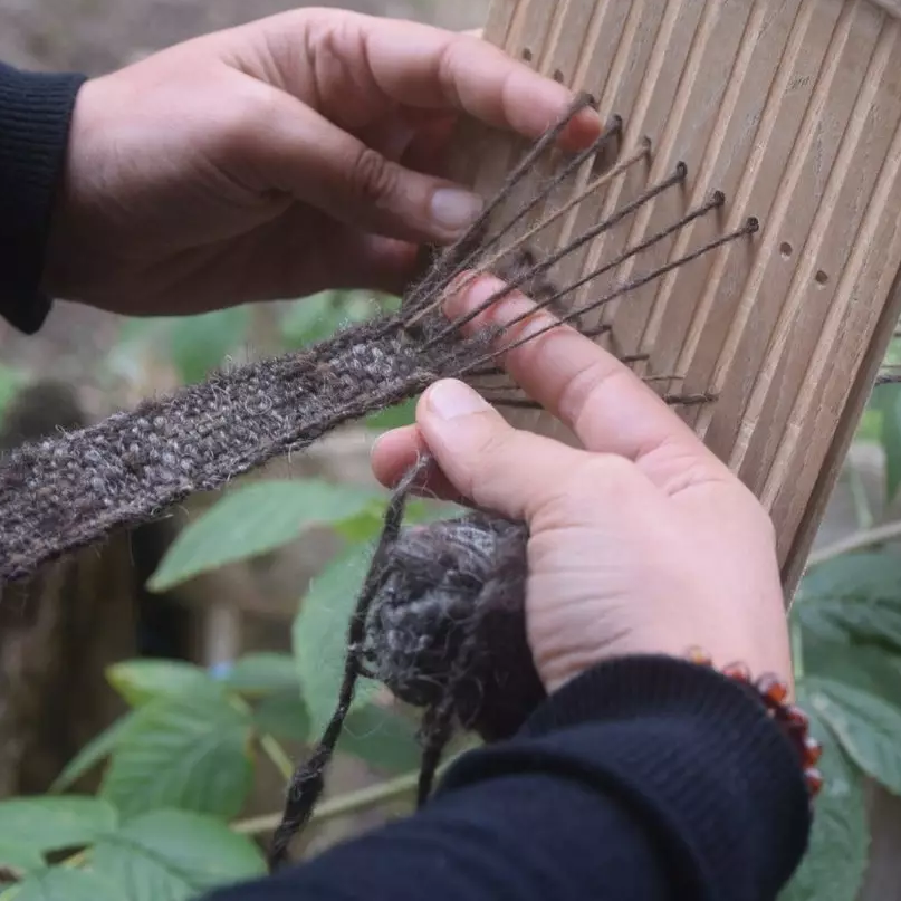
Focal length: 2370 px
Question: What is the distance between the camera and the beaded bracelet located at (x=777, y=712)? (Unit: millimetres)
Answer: Around 740 millimetres.

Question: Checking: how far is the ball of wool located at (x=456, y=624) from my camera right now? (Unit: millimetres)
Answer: Around 775 millimetres.

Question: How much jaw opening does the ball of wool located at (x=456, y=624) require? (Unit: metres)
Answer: Around 0.069 metres.

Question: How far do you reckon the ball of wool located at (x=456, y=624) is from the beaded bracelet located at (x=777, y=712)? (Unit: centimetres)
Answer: Around 11.0 centimetres.

